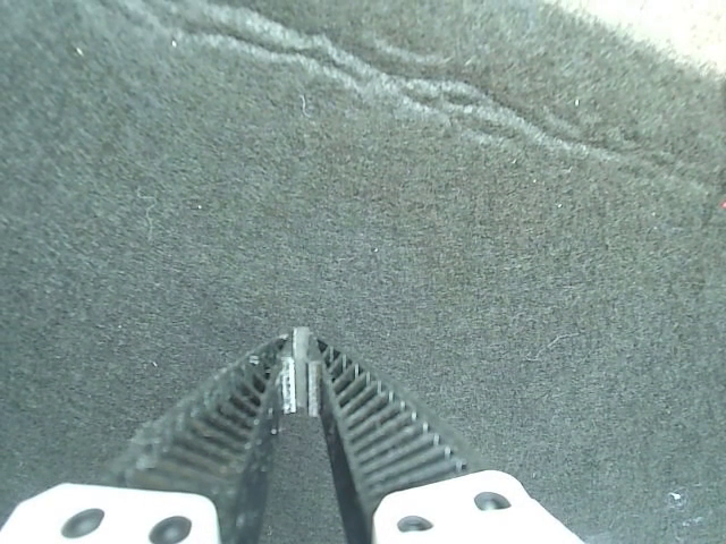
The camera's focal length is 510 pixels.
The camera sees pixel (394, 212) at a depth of seventeen centimetres.
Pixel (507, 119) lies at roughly sixteen centimetres from the camera.
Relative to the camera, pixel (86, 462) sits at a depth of twenty centimetres.
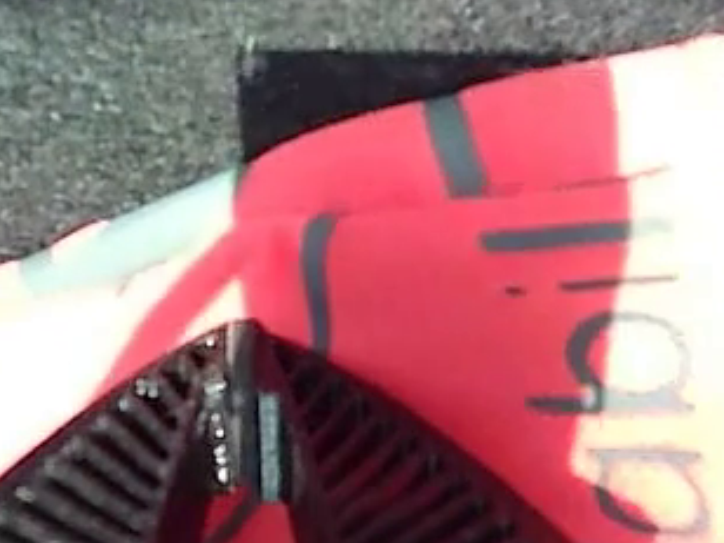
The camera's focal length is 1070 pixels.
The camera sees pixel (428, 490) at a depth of ten centimetres.
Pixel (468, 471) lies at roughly ten centimetres from the camera.
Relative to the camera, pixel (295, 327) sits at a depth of thirteen centimetres.
